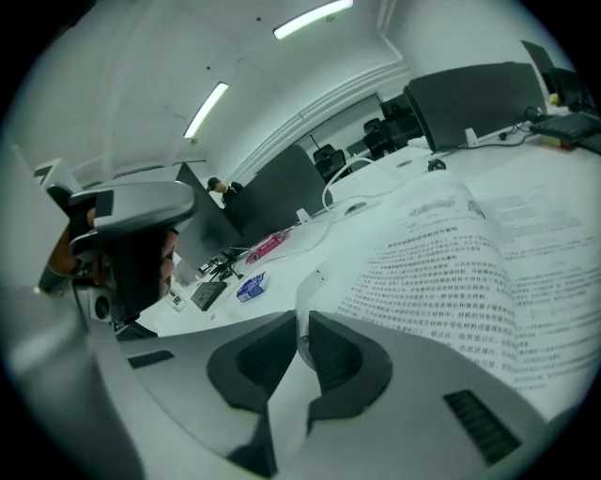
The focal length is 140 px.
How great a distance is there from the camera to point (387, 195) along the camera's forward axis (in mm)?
330

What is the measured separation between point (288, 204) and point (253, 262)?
0.256 meters

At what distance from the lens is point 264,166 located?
11.482 ft

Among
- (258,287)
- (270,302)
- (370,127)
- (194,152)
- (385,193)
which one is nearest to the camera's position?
(270,302)

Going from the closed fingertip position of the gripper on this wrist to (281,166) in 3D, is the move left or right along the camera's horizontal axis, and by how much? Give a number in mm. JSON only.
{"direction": "left", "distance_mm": 70}

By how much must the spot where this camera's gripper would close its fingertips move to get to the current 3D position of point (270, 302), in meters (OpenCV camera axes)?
(-0.053, 0.058, 0.137)

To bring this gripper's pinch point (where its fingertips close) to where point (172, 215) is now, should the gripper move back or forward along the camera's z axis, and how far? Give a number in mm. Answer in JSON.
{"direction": "back", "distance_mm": 27}

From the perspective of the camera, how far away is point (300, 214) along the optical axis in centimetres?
52.3

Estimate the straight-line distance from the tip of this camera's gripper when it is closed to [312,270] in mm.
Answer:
151

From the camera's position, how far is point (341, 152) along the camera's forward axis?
1832mm

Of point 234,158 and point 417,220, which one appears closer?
point 417,220

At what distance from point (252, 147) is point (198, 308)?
146.11 inches

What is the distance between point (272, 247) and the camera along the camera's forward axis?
511 millimetres

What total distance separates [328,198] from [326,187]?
4.1 cm

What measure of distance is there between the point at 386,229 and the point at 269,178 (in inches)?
16.69

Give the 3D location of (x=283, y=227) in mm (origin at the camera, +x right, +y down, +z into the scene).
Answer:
(-87, -59, 583)

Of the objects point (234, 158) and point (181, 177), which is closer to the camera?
point (181, 177)

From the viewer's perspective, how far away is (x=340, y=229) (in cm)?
32.7

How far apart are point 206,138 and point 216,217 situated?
4.048 meters

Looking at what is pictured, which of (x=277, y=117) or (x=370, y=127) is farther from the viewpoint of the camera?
(x=277, y=117)

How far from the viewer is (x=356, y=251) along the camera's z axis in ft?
0.743

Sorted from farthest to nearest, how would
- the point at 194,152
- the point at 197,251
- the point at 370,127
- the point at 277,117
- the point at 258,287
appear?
the point at 194,152
the point at 277,117
the point at 370,127
the point at 197,251
the point at 258,287

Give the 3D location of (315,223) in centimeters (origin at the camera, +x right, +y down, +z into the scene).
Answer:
(3.6, -5.9, 46.6)

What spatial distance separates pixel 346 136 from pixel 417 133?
8.156ft

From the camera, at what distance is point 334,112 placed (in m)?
2.464

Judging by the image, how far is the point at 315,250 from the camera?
0.311 m

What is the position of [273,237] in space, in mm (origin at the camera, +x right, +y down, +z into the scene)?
(-110, -14, 508)
